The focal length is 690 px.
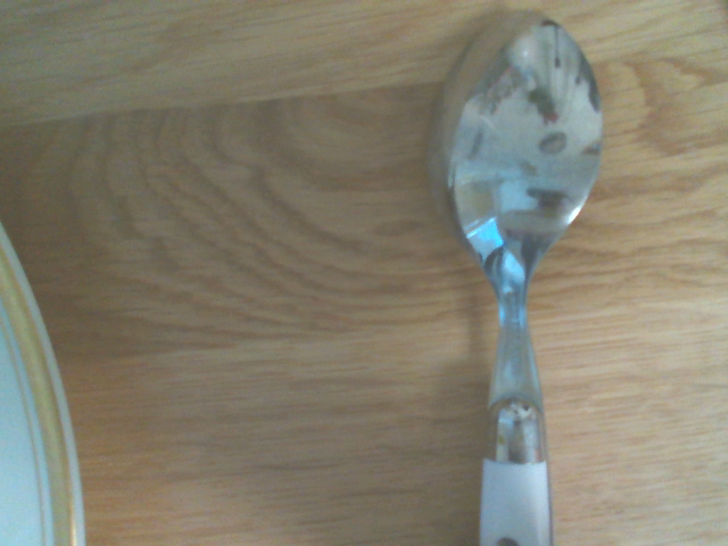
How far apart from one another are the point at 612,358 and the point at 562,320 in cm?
1.3

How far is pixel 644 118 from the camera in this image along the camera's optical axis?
5.87 inches

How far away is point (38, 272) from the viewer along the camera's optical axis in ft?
0.483

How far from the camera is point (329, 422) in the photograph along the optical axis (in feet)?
0.486

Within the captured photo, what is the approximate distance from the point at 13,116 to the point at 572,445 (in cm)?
13.8

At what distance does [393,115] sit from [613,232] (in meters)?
0.054

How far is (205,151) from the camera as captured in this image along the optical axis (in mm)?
148

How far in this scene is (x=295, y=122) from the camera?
5.83 inches

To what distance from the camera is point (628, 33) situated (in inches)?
5.87

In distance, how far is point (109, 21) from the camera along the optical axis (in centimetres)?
14.8

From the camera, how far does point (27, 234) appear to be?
14.7cm

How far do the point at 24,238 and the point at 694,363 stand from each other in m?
0.145

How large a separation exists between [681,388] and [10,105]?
15.5cm

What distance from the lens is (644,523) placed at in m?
0.149

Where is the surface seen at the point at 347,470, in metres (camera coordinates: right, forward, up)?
(-0.004, 0.148, -0.044)

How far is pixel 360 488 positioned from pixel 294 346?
0.034 metres

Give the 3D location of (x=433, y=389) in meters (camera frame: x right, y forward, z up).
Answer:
(0.015, 0.148, -0.027)

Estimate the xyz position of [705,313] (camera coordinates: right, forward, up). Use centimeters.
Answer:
(7.3, 14.9, -1.0)
